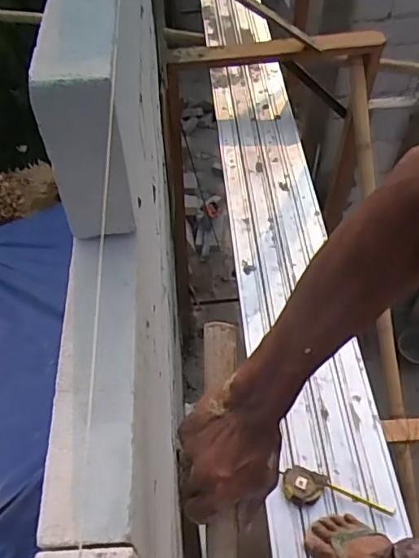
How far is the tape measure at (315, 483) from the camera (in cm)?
124.2
